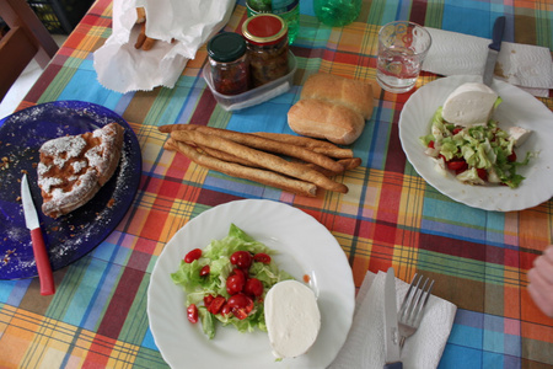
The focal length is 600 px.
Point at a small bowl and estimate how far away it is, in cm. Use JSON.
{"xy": [253, 92], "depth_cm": 87.2}
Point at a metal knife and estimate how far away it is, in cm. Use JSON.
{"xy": [37, 240], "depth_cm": 75.3}
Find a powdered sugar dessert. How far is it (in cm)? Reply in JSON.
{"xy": [78, 167], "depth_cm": 79.6}
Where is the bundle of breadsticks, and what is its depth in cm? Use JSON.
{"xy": [264, 156], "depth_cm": 79.9}
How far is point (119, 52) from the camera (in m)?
0.93
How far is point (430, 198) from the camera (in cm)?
78.7
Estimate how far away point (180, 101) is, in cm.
90.9
